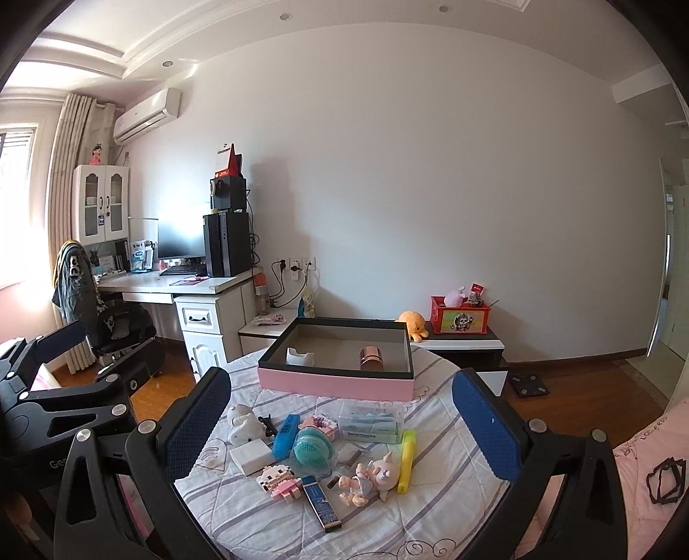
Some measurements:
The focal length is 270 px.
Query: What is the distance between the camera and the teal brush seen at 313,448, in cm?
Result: I'd say 27.5 centimeters.
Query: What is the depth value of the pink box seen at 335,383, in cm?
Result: The depth is 44.6 centimeters.
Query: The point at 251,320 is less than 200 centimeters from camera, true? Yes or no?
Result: Yes.
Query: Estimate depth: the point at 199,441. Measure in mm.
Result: Roughly 73 millimeters.
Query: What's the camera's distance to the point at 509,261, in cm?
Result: About 146.9 centimeters from the camera.
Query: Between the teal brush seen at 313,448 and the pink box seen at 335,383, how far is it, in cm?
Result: Around 17.4 centimeters, point to point.
